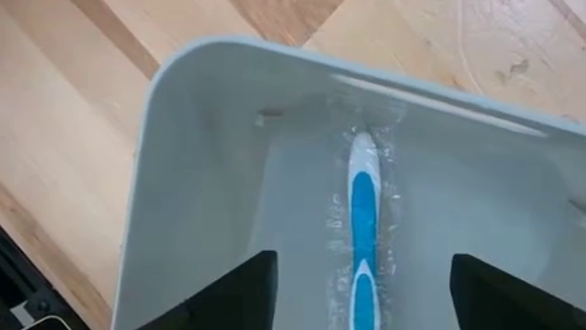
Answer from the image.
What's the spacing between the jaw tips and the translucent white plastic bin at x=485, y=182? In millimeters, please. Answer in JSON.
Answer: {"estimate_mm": 81}
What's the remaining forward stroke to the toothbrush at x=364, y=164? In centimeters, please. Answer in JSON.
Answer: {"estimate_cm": 7.0}
